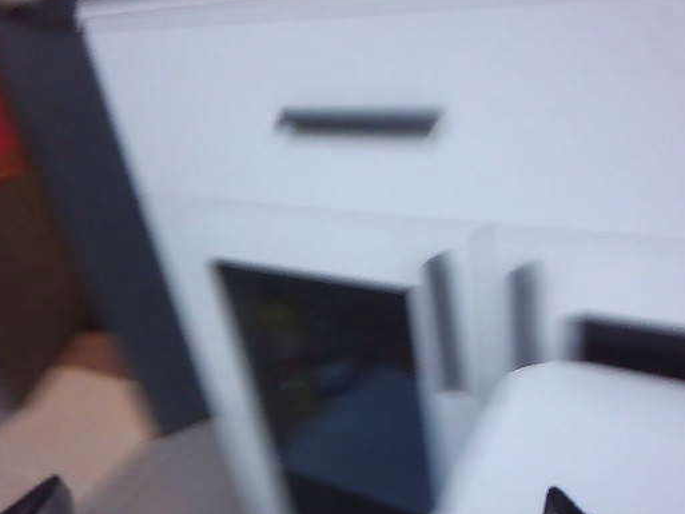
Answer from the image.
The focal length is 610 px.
<question>Estimate the camera's range to pixel 227,99. Use cm. Roughly is fine. Write numbers in words.</question>
<answer>Fifty-seven centimetres</answer>
<question>How far does the camera sit from pixel 51,139 in cm? Roughly is fine. Write numbers in words.</question>
<answer>One hundred twenty-eight centimetres</answer>
<question>Report the depth value at pixel 83,385. Use cm. Roughly is fine. Write numbers in words.</question>
<answer>Two hundred one centimetres</answer>
